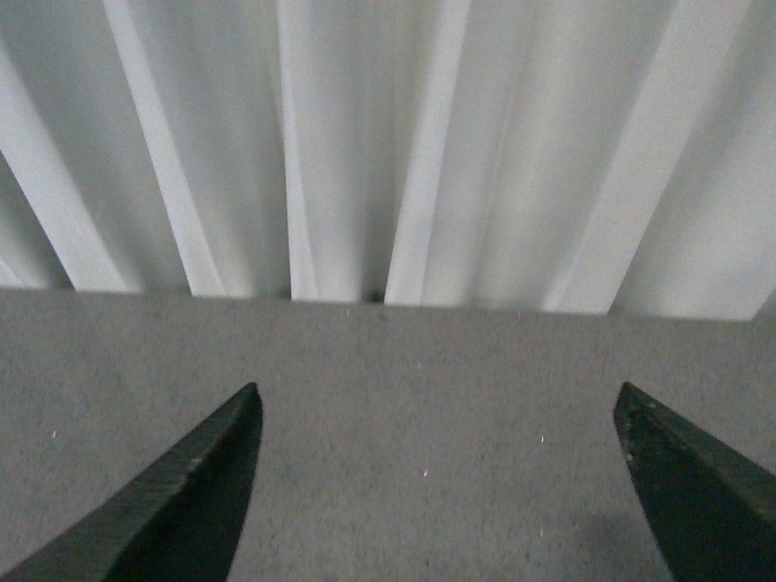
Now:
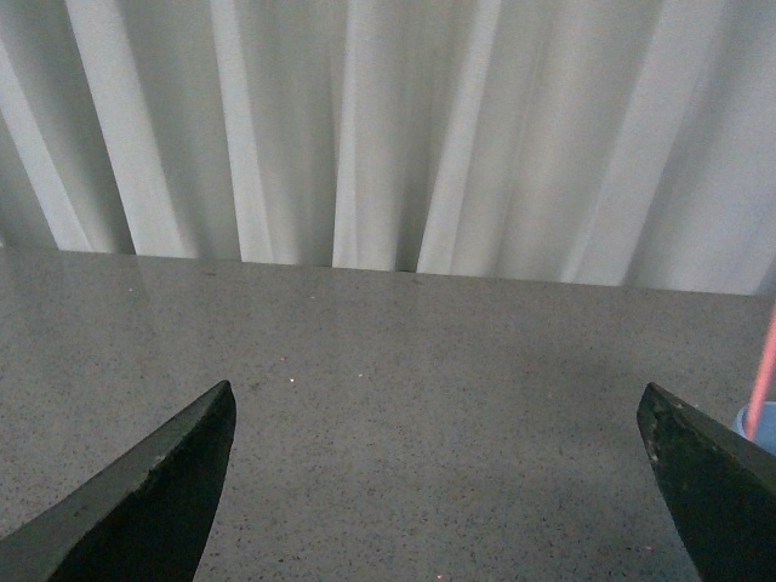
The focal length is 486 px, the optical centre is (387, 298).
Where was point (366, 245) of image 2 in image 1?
[326, 277]
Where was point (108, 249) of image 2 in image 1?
[41, 283]
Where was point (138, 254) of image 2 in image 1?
[77, 289]
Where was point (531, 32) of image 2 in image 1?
[508, 42]
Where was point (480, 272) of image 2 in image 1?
[455, 302]
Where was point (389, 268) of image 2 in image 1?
[355, 299]
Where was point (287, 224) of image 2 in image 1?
[237, 255]
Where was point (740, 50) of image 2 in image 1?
[761, 60]
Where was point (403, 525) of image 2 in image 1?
out of view
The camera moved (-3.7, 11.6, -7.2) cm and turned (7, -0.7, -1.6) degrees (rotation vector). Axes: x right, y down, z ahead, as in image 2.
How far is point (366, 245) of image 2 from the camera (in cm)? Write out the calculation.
In image 1: (326, 277)
Lens distortion: small
With the camera's turn undone = (326, 277) rotated by (-7, 0.7, 1.6) degrees = (332, 335)
Disparity in y = 335 − 245 = 90 px
Pixels from centre = 335 − 298 = 37 px
Depth = (focal length × move down − pixels from centre × move ahead) / disparity = (486 × 11.6 − 37 × (-7.2)) / 90 = (5637.6 − (-266.4)) / 90 = 5904 / 90 = 65.6 cm
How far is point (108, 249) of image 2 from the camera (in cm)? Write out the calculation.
In image 1: (41, 283)
Lens distortion: small
With the camera's turn undone = (41, 283) rotated by (-7, 0.7, 1.6) degrees = (49, 333)
Disparity in y = 333 − 249 = 84 px
Pixels from centre = 333 − 298 = 35 px
Depth = (focal length × move down − pixels from centre × move ahead) / disparity = (486 × 11.6 − 35 × (-7.2)) / 84 = (5637.6 − (-252)) / 84 = 5889.6 / 84 = 70.1 cm
